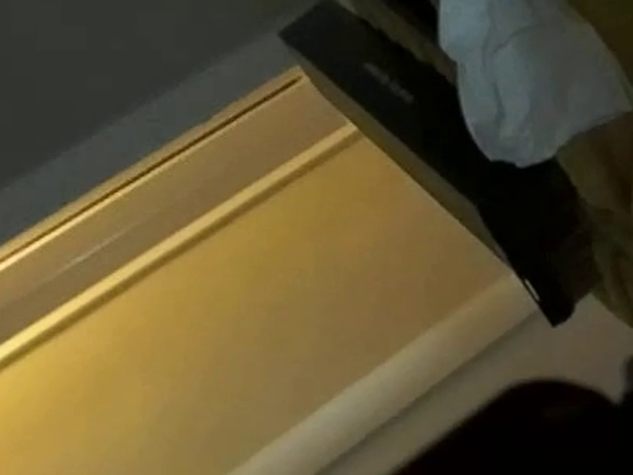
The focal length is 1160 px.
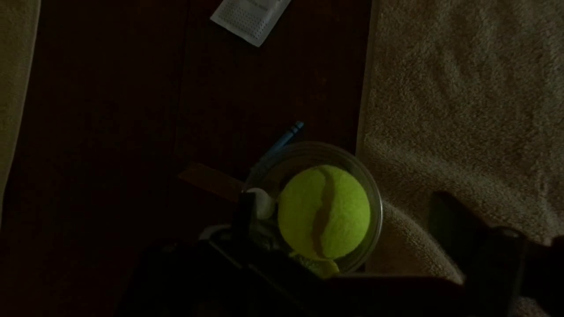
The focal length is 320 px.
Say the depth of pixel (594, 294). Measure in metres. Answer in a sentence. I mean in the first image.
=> In camera coordinates, pixel (594, 294) has a depth of 0.90 metres.
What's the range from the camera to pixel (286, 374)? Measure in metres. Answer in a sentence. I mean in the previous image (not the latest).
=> Along the camera's viewing axis, pixel (286, 374) is 3.11 metres out.
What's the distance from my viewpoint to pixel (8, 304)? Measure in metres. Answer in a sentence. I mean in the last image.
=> Pixel (8, 304) appears at a camera distance of 0.32 metres.
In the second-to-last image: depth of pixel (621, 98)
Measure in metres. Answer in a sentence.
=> Pixel (621, 98) sits 0.62 metres from the camera.
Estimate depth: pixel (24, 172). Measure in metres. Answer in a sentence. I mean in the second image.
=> In camera coordinates, pixel (24, 172) has a depth of 0.34 metres.
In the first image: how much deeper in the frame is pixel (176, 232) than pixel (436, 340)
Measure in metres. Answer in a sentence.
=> How much farther pixel (176, 232) is than pixel (436, 340) from the camera: 1.11 metres.
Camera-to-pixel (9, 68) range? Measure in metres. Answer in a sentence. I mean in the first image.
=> The image puts pixel (9, 68) at a depth of 2.08 metres.
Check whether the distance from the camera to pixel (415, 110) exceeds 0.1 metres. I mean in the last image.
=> Yes
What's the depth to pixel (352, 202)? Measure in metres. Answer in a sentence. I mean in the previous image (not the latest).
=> The camera is separated from pixel (352, 202) by 3.75 metres.
